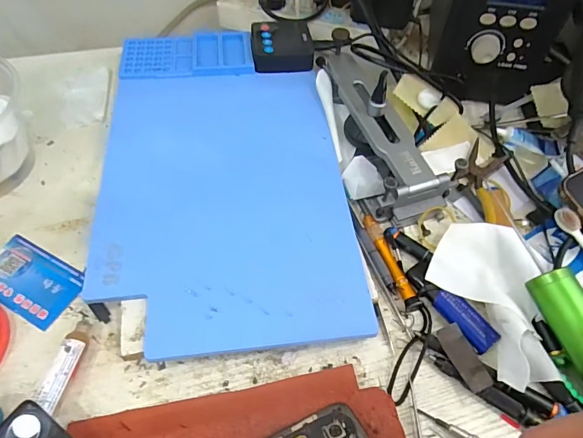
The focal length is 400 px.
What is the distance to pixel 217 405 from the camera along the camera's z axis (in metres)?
0.28

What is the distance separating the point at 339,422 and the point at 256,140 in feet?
0.90

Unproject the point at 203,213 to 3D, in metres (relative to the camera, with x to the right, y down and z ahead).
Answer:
(-0.078, -0.005, 0.359)

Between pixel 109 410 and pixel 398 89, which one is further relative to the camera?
pixel 398 89

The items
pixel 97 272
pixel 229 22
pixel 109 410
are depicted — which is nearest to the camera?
pixel 109 410

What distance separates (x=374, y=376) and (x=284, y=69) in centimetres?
34.1

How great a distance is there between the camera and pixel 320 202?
36.6 cm

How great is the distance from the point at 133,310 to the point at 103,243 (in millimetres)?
65

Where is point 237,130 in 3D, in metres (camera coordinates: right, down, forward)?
(-0.056, -0.092, 0.420)

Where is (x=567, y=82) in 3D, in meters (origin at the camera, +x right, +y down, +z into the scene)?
(0.270, -0.134, 0.394)

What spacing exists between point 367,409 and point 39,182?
1.206 feet

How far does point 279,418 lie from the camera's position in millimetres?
257

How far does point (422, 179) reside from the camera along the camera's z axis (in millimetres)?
358

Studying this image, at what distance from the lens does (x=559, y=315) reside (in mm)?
301

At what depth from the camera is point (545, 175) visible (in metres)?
0.40

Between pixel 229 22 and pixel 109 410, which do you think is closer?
pixel 109 410

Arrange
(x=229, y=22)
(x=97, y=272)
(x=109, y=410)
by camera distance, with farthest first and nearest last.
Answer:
(x=229, y=22)
(x=97, y=272)
(x=109, y=410)

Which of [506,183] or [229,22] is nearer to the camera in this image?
[506,183]

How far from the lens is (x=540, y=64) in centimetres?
43.2

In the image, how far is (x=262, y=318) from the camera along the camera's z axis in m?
0.30

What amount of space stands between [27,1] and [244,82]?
373 mm

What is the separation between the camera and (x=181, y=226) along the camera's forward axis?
0.35 metres

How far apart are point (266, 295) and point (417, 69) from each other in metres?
0.32
